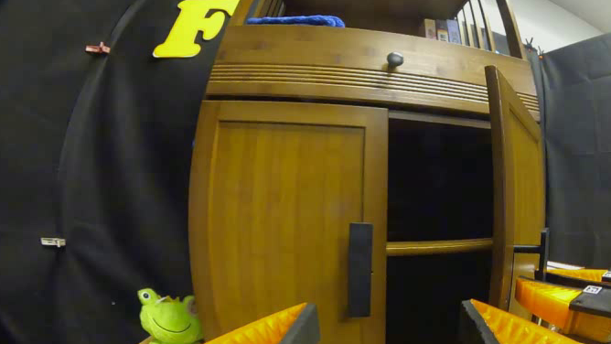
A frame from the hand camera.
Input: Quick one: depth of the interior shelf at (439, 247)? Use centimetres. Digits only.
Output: 39.3
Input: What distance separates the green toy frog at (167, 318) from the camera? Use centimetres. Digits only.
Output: 47.1
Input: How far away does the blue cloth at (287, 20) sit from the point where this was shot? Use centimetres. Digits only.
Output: 50.5
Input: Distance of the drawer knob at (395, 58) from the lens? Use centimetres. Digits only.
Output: 41.1
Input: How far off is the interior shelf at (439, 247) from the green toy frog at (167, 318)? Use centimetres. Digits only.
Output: 53.4
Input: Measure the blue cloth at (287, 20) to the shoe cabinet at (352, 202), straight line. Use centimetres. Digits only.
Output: 41.0
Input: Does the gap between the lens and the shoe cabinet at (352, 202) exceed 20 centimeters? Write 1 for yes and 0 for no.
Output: 1
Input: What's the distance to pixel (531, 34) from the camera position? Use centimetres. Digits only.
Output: 125.6
